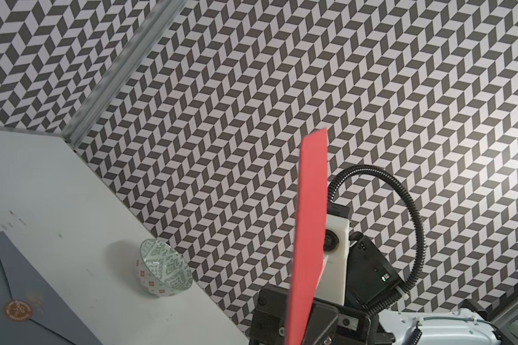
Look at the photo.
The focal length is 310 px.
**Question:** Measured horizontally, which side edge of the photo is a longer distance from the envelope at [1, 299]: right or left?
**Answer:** right

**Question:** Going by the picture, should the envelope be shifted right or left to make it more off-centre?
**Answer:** left

